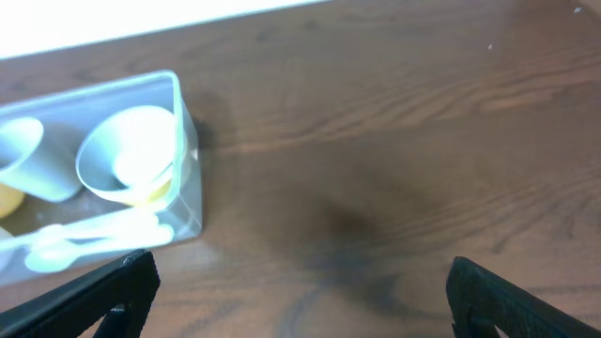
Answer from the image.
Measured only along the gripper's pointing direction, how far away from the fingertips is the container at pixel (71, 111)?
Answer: 277mm in the pointing direction.
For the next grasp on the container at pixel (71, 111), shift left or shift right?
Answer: For the container at pixel (71, 111), it's left.
